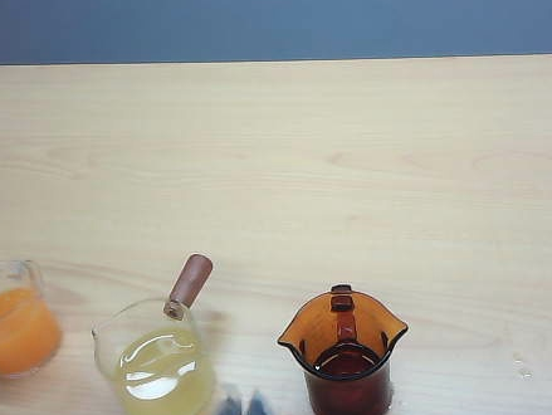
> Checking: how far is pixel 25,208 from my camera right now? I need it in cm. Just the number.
55.6
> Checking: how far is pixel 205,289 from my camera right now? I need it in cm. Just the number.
44.2
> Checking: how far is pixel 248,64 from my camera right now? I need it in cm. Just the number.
70.5
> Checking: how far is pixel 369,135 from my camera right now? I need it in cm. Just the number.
55.6
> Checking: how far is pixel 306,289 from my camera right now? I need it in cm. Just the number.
42.6
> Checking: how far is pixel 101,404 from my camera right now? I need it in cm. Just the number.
38.3
